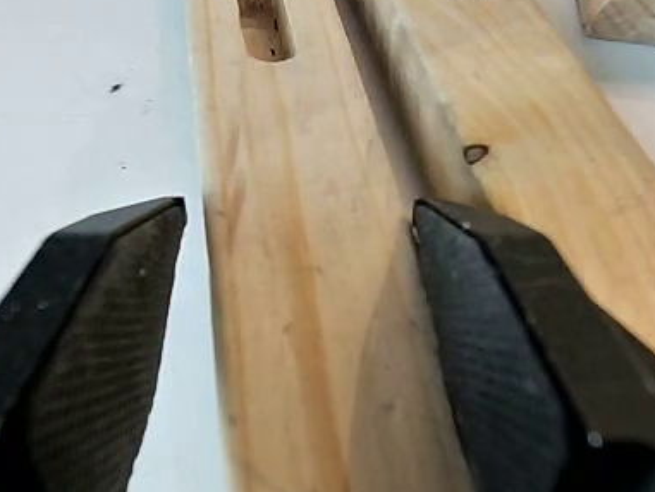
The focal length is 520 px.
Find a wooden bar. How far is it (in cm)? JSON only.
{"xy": [348, 465], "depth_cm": 7.5}
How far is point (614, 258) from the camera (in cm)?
9.0
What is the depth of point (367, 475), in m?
0.075
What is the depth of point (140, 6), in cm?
15.2
